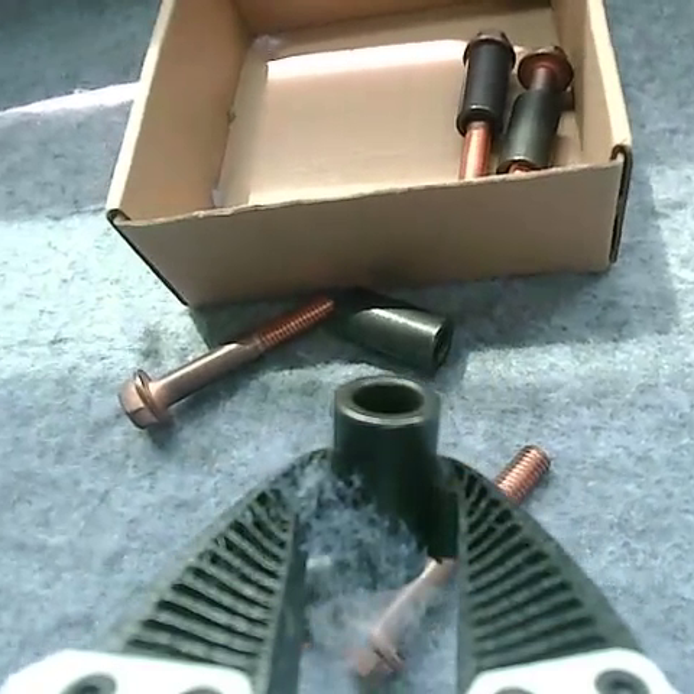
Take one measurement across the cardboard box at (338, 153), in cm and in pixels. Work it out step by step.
True size ≈ 15.1 cm
Endpoints: (120, 153), (629, 153)
Size in the image = 629 - 120 = 509 px
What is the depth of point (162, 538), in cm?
19.5
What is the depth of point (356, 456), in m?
0.10
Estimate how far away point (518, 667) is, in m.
0.08
